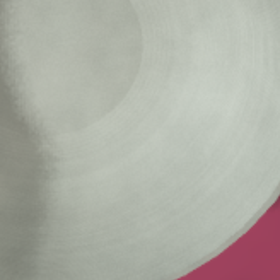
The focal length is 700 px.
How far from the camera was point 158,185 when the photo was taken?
0.953 feet

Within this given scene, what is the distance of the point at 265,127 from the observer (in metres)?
0.265

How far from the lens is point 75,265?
0.932 feet

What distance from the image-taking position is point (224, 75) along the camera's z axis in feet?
0.890

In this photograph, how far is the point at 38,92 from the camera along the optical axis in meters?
0.280

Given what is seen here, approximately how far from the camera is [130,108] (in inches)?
11.43
